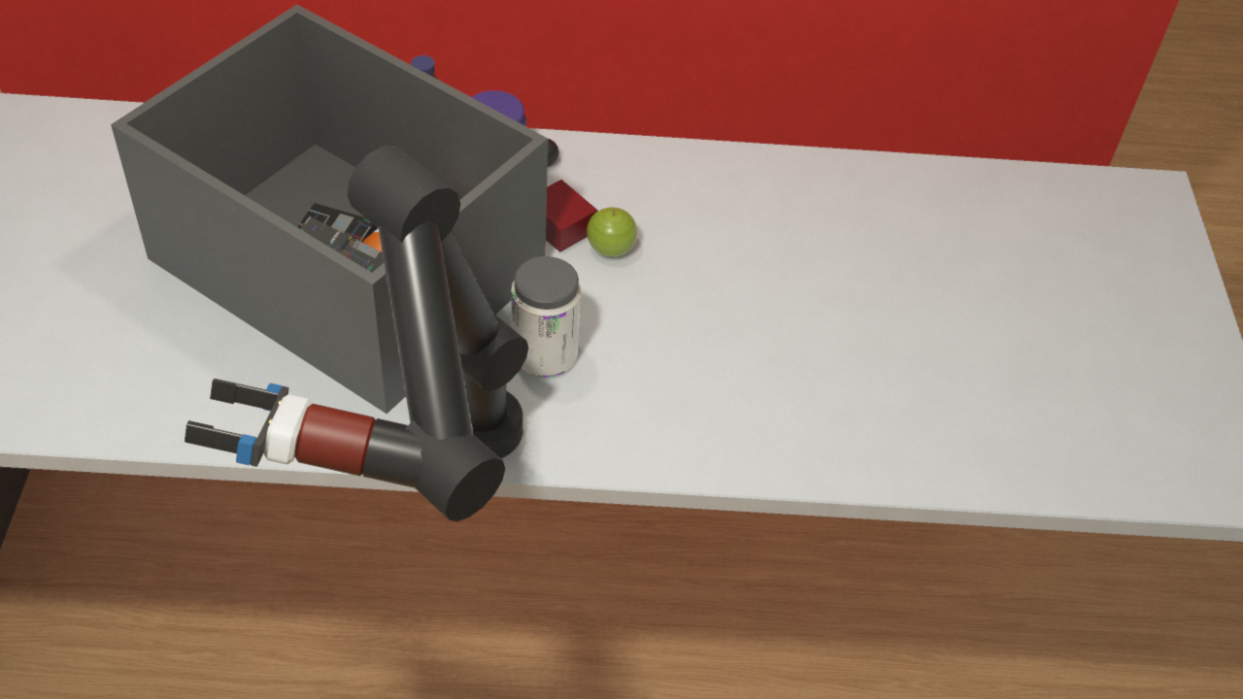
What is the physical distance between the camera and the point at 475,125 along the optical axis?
1.71 metres

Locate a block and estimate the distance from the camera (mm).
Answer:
(566, 216), 1834 mm

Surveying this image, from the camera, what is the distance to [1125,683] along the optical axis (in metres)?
2.34

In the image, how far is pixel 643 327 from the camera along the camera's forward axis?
69.76 inches

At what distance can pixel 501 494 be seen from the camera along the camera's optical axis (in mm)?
1625

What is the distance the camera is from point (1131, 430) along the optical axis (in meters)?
1.71

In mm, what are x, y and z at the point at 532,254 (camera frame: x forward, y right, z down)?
(1777, -111, -118)

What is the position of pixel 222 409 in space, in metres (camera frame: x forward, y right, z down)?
(1.652, -0.461, 0.069)

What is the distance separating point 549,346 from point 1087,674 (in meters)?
1.22

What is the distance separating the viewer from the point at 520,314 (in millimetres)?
1635

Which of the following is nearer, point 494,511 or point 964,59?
point 964,59

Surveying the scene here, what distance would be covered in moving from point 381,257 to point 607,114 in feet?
2.34

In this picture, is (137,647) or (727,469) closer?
(727,469)

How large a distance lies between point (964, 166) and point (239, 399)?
1135mm

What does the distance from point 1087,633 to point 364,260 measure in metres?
1.42

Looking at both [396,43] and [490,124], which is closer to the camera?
[490,124]

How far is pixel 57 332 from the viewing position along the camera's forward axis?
1.71 m

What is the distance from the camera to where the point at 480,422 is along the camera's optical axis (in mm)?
1595
